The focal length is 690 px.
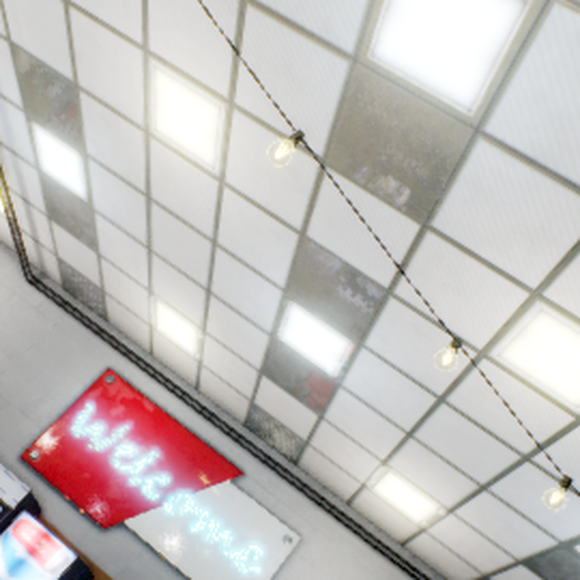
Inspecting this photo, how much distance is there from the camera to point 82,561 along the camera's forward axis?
756cm

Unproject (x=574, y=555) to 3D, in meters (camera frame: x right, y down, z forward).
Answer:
(2.74, 2.62, 6.83)

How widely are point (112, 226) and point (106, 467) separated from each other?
331 centimetres

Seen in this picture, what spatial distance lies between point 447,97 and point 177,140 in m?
2.68

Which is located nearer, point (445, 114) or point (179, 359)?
point (445, 114)

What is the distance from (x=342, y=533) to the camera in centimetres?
912

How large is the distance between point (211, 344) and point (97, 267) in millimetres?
1962

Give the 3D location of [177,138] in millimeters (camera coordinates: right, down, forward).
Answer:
(-1041, -1313, 6250)

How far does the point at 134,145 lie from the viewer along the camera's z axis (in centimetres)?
671

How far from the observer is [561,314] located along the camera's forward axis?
197 inches

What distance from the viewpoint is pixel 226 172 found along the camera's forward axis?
242 inches

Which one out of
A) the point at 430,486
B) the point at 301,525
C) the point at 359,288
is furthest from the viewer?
the point at 301,525

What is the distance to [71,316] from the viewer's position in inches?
402

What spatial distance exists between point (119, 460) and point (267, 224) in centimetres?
456

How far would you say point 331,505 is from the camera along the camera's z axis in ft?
30.4

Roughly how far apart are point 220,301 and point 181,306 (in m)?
0.85

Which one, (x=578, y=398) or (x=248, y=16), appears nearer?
(x=248, y=16)

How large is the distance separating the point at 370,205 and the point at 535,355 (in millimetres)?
1672

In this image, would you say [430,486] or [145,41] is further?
[430,486]

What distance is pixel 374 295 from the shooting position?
19.8 feet

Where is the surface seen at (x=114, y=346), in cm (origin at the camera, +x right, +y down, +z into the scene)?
(-265, 88, 1000)

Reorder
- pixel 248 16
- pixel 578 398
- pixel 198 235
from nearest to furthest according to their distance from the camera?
pixel 248 16, pixel 578 398, pixel 198 235

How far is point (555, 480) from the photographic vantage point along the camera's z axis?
624cm
